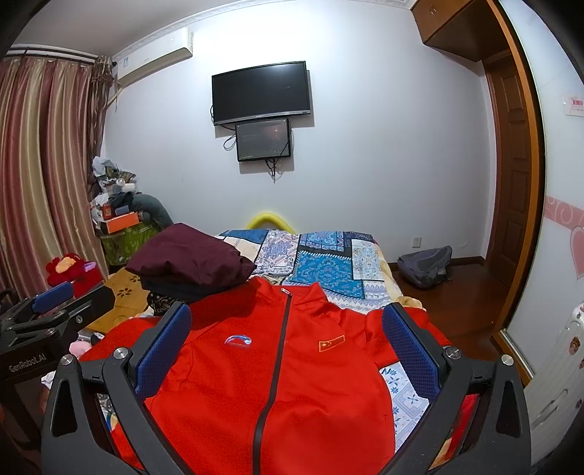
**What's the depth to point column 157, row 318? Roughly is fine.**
That's 21 inches.

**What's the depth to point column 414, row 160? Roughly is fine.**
That's 56 inches.

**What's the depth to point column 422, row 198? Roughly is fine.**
That's 60 inches.

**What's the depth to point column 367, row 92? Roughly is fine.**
That's 51 inches.

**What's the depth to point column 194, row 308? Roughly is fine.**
That's 20 inches.

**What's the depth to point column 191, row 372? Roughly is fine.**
That's 14 inches.

